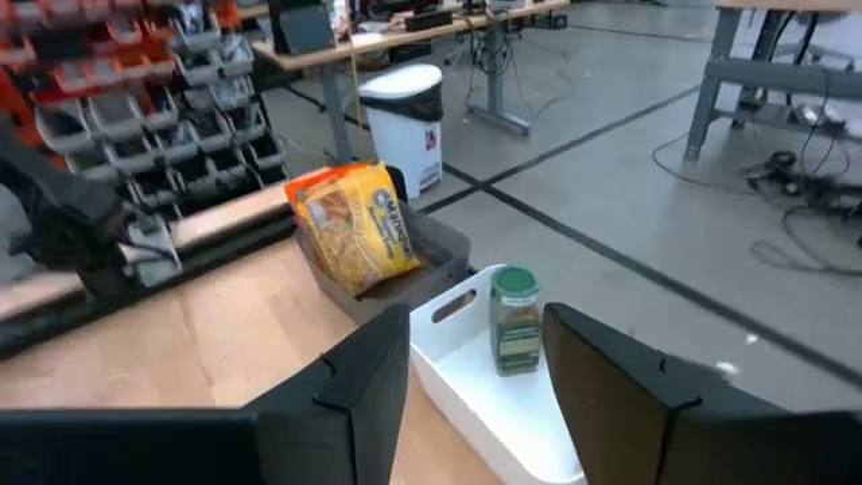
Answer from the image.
Left or right of the gripper: the green-lidded jar?
=> right
Left or right of the gripper: the packet?
=> left
How far is the green-lidded jar from me, looking through this camera in inches?
=> 14.7in
